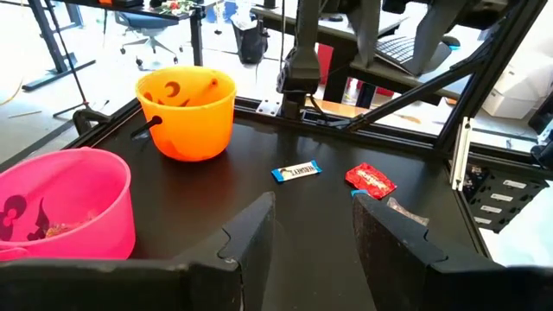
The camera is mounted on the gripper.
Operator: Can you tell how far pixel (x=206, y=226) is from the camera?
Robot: Roughly 42.8 cm from the viewpoint.
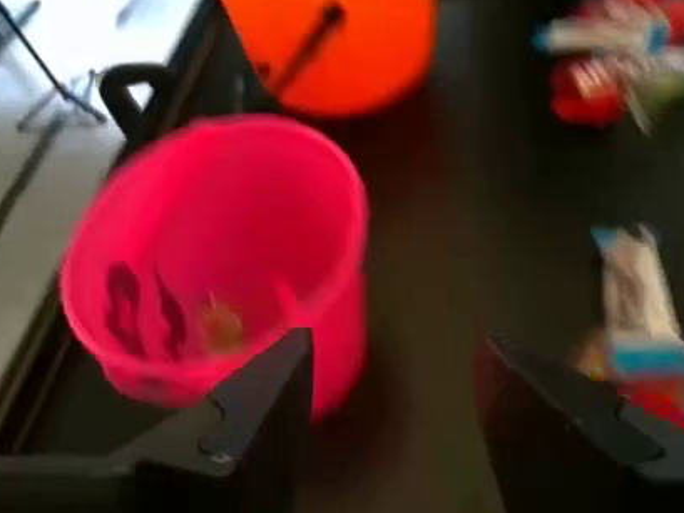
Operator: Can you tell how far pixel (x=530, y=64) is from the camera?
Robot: Roughly 44.4 cm from the viewpoint.
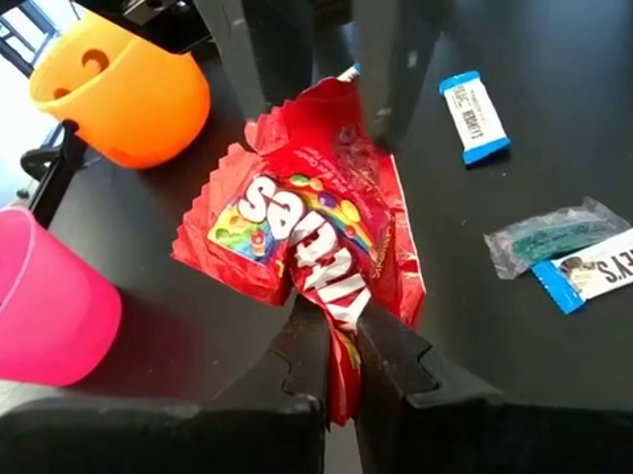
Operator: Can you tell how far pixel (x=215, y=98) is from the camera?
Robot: Roughly 52.9 cm from the viewpoint.
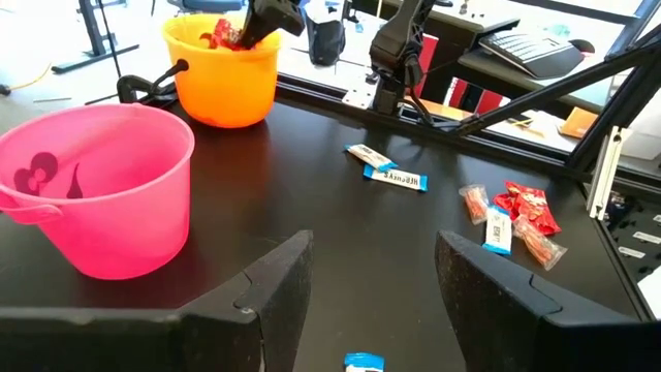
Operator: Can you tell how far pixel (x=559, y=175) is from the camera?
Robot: Roughly 59.1 cm from the viewpoint.
